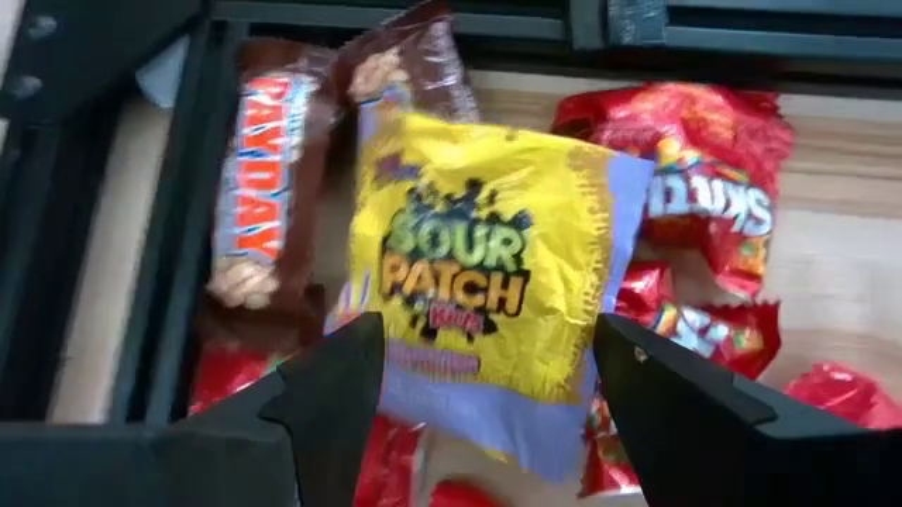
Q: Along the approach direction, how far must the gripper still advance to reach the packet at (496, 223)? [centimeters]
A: 0.7 cm
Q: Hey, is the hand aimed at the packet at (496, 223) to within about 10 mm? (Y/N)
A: N
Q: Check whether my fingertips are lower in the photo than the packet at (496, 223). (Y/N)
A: Y
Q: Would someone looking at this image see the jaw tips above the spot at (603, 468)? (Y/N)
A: Y
